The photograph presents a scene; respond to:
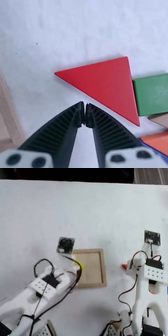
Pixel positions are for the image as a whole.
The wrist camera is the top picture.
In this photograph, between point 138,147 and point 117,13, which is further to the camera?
point 117,13

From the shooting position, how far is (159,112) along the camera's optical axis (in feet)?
0.517

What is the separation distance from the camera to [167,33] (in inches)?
5.91

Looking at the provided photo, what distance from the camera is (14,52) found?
0.533 feet

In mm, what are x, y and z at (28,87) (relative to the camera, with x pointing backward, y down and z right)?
(-169, 3, -58)

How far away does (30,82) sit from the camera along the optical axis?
16.8 centimetres

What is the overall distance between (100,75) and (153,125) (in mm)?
79

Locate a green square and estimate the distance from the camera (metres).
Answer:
[154, 93], 0.154 metres

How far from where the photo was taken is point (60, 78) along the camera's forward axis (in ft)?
0.519

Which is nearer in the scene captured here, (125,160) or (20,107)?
(125,160)

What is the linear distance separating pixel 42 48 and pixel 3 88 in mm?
58

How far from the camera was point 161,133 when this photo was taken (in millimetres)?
169

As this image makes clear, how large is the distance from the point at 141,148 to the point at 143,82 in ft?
0.272

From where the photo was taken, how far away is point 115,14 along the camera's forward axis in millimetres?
150

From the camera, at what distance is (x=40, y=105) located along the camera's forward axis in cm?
17.2

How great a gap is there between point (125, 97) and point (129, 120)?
0.024 metres

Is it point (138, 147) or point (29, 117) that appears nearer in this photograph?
point (138, 147)

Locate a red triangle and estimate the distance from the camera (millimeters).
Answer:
(105, 82), 155 millimeters

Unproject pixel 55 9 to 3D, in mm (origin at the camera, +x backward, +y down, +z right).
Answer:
(-152, -71, -27)
